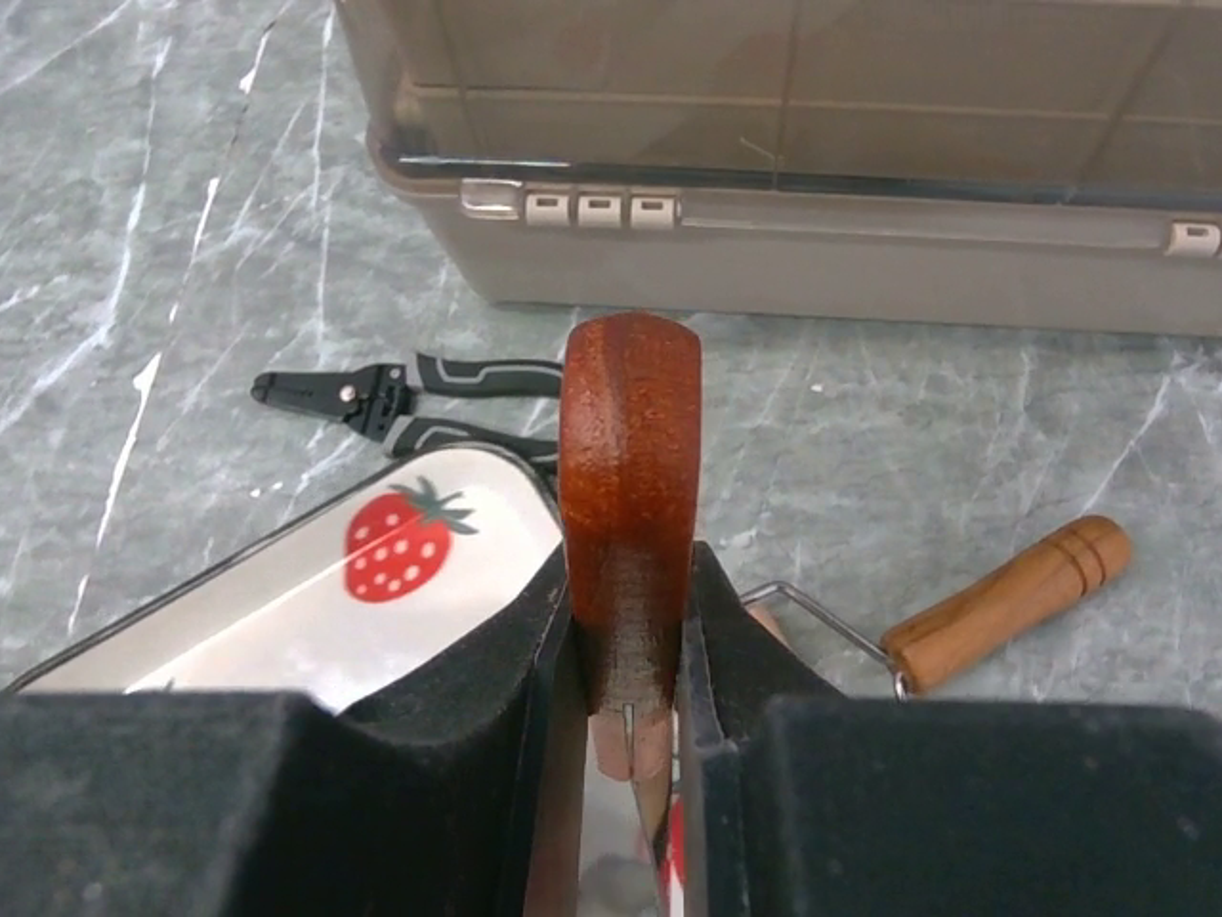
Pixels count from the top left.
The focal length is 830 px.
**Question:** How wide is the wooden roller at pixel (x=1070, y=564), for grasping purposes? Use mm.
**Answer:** 25 millimeters

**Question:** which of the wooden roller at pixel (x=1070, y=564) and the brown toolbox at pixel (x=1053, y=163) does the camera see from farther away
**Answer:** The wooden roller

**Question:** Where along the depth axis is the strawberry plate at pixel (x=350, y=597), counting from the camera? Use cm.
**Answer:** 36.9 centimeters

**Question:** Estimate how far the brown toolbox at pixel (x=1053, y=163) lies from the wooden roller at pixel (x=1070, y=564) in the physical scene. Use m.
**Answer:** 0.160 meters

